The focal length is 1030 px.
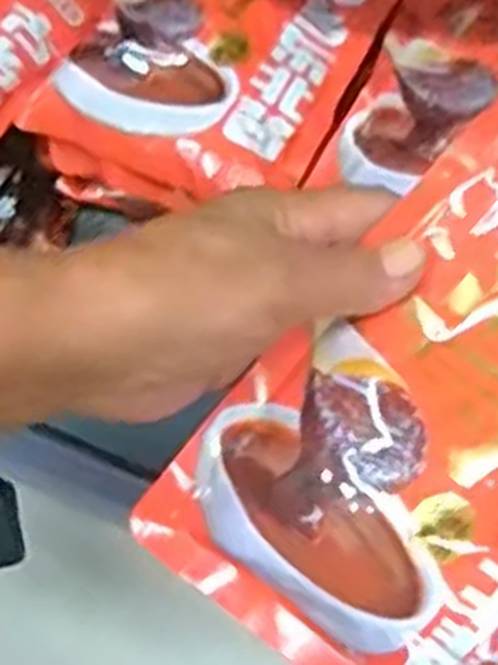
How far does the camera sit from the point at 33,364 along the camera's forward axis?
0.32 meters

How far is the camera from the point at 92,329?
324 mm

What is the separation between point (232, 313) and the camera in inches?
13.15

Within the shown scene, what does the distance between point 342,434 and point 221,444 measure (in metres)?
0.05

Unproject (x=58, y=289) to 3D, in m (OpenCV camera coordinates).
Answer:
(-0.058, -0.012, 0.325)

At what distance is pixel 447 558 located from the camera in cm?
35.0

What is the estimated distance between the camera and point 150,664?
68.4 cm

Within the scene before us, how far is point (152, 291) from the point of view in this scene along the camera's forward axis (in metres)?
0.33

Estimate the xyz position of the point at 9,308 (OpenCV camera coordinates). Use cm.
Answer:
(-7.2, -0.6, 32.1)

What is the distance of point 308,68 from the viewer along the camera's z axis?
59.5 centimetres

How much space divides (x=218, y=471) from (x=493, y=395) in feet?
0.36

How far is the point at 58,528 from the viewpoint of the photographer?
2.254 ft

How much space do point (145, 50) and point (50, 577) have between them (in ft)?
1.11

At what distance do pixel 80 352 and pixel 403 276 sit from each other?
122 mm

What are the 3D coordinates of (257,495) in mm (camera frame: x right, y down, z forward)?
(3, 62, 387)

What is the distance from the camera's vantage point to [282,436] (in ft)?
1.26
